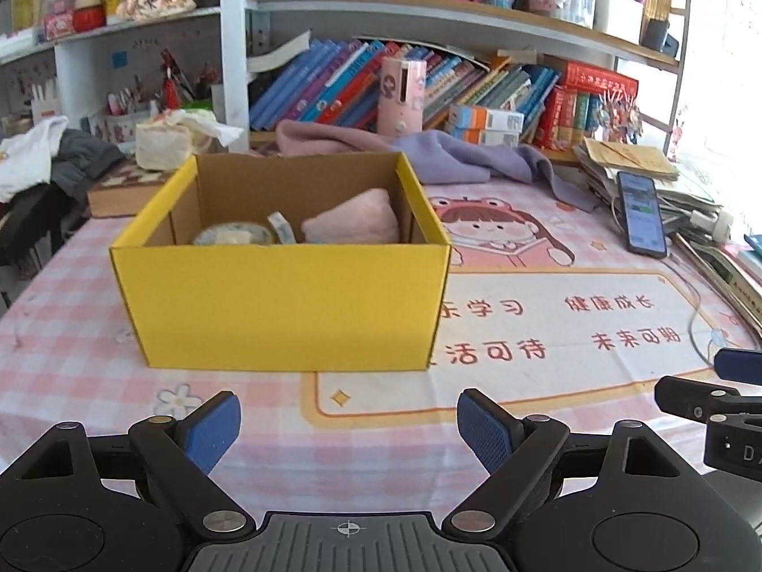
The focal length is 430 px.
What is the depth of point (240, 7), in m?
0.584
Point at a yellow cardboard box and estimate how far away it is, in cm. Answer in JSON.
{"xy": [303, 306], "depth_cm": 29.7}
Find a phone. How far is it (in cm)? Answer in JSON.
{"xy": [637, 190], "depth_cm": 57.4}
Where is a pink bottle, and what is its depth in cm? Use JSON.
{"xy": [400, 108], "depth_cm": 70.2}
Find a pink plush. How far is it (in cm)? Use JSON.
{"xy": [366, 219], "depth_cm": 40.0}
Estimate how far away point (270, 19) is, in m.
0.830
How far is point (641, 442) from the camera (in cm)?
7.6
